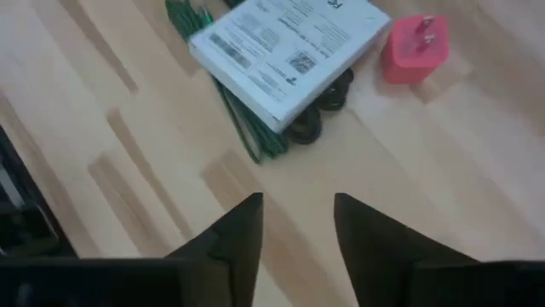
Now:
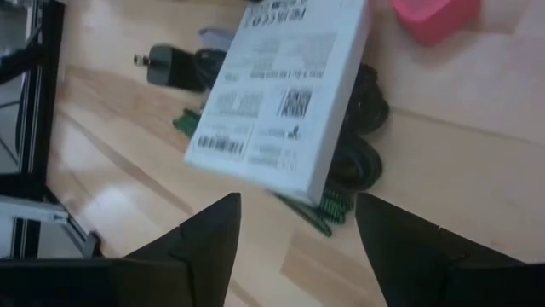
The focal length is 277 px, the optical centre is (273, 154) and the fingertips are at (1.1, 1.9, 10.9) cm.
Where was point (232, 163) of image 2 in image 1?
[234, 69]
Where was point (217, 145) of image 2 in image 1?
[227, 49]
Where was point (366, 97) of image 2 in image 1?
[339, 88]
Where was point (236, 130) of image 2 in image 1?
[249, 49]
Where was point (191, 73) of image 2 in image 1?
out of view
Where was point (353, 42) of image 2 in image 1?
[356, 51]
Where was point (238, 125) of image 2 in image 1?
[253, 47]
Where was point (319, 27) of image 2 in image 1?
[343, 24]
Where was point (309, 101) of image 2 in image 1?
[311, 68]
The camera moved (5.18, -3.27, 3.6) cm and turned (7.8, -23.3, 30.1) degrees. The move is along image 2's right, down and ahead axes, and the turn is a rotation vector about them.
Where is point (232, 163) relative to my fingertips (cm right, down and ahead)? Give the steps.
In image 1: (234, 69)
Lens distortion: small
Corrected for the turn = (234, 69) rotated by (-7.8, 23.3, -30.1) degrees = (316, 109)
Disparity in x = 316 - 232 = 84 px
Pixels from centre = 316 - 273 = 43 px
Depth = (focal length · move right - pixels from centre · move ahead) / disparity = (277 · 5.18 - 43 · 3.6) / 84 = (1434.86 - 154.8) / 84 = 1280.06 / 84 = 15.2 cm
Right of the camera = (x - centre x) · depth / focal length = (232 - 273) · 15.2 / 277 = -2.2 cm
Down from the camera = (y - centre y) · depth / focal length = (163 - 154) · 15.2 / 277 = 0.5 cm
From the fingertips = (right, down, depth) - fingertips = (-2.2, 0.5, 15.2) - (1.1, 1.9, 10.9) = (-3.3, -1.4, 4.3) cm
Is that point where the fingertips would close? no
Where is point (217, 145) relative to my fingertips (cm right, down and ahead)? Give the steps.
In image 1: (227, 49)
Lens distortion: small
Corrected for the turn = (227, 49) rotated by (-7.8, 23.3, -30.1) degrees = (301, 97)
Disparity in x = 301 - 217 = 84 px
Pixels from centre = 301 - 273 = 28 px
Depth = (focal length · move right - pixels from centre · move ahead) / disparity = (277 · 5.18 - 28 · 3.6) / 84 = (1434.86 - 100.8) / 84 = 1334.06 / 84 = 15.9 cm
Right of the camera = (x - centre x) · depth / focal length = (217 - 273) · 15.9 / 277 = -3.2 cm
Down from the camera = (y - centre y) · depth / focal length = (145 - 154) · 15.9 / 277 = -0.5 cm
From the fingertips = (right, down, depth) - fingertips = (-3.2, -0.5, 15.9) - (1.1, 1.9, 10.9) = (-4.3, -2.4, 5.0) cm
Is that point where the fingertips would close? no
